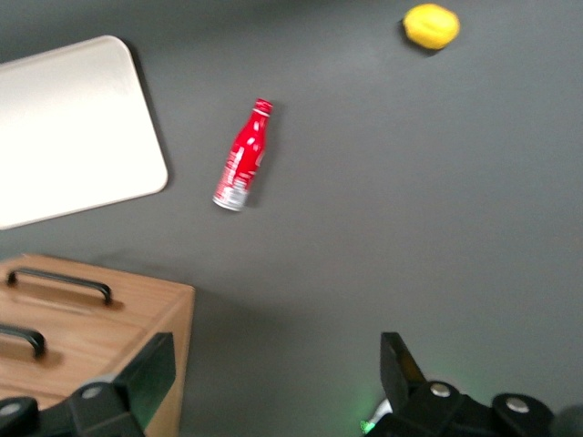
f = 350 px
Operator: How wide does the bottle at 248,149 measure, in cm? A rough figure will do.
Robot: Something like 5 cm.
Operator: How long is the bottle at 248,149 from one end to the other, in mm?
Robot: That's around 191 mm.
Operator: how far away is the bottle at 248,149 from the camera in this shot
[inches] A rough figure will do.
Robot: It's 23 in away.
